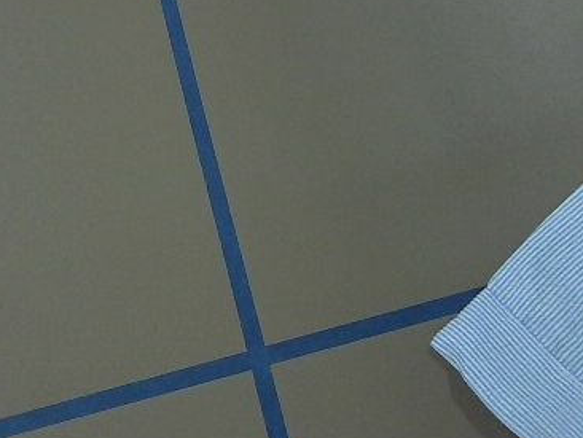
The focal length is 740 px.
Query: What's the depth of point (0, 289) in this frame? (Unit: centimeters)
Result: ~41.4 cm.
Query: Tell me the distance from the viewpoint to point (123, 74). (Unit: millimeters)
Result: ~450 mm.
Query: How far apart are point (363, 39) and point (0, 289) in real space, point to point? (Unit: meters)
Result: ~0.260 m.
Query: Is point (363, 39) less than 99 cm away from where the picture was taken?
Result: Yes.
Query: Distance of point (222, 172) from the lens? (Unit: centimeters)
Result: ~43.2 cm.
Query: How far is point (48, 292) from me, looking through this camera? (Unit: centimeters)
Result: ~41.4 cm.
